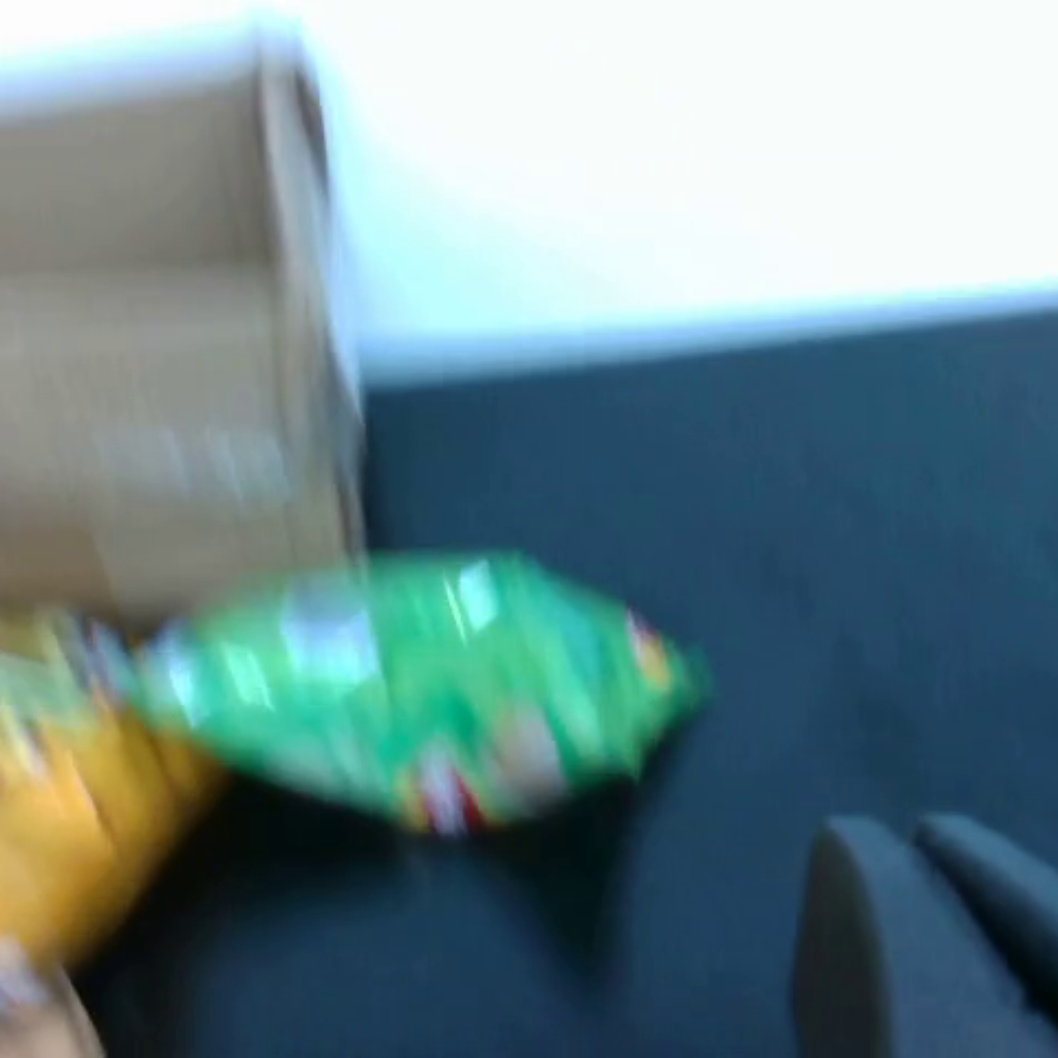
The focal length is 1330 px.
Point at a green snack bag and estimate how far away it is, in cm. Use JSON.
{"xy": [444, 695], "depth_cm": 44.2}
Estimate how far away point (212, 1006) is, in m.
0.438
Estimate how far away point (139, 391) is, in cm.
43.8
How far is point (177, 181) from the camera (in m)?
0.611
